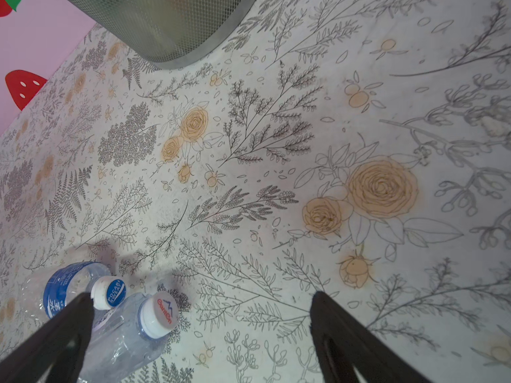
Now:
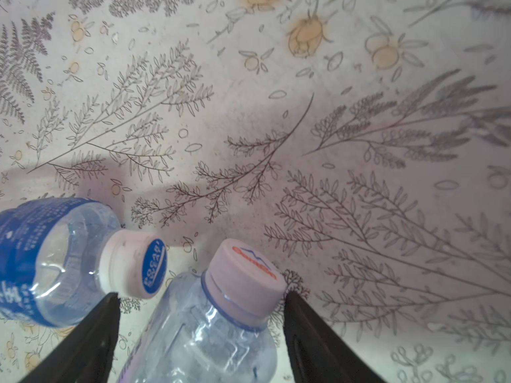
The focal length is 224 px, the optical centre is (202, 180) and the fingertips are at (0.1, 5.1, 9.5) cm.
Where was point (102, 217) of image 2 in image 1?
[99, 270]
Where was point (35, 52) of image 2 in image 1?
[83, 185]
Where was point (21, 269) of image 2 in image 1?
[60, 294]
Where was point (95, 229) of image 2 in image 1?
[94, 276]
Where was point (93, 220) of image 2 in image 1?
[94, 271]
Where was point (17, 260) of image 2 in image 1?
[59, 290]
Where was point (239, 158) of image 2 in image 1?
[162, 233]
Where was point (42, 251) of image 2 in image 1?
[70, 286]
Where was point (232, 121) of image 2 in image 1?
[159, 215]
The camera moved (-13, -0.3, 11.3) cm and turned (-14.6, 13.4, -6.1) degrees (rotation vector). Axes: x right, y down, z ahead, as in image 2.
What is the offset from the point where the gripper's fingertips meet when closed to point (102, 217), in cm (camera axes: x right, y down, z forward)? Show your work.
In image 1: (99, 270)
Lens distortion: small
With the camera's turn undone = (99, 270) rotated by (14.6, -13.4, 6.1) degrees = (29, 202)
Parallax in x = 29 − 102 = -73 px
Pixels from centre = 29 − 202 = -173 px
Depth = (focal length × move right − pixels from centre × move ahead) ÷ parallax = (224 × (-13) − (-173) × 11.3) ÷ (-73) = (-2912 − (-1954.9)) ÷ (-73) = -957.1 ÷ (-73) = 13.1 cm
Right of the camera ≈ -5.9 cm
Down from the camera ≈ 2.0 cm
Offset = (right, down, depth) − fingertips = (-5.9, 2.0, 13.1) − (0.1, 5.1, 9.5) = (-6.0, -3.1, 3.6) cm
Would the fingertips close on that exact spot? no
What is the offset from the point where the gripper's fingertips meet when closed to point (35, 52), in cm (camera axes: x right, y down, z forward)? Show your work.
In image 1: (83, 185)
Lens distortion: small, but non-square pixels can throw off triangulation
Estimated depth ≈ 19.2 cm
Right of the camera ≈ -14.4 cm
Down from the camera ≈ -10.2 cm
Offset = (right, down, depth) − fingertips = (-14.4, -10.2, 19.2) − (0.1, 5.1, 9.5) = (-14.5, -15.3, 9.7) cm
Would the fingertips close on that exact spot? no
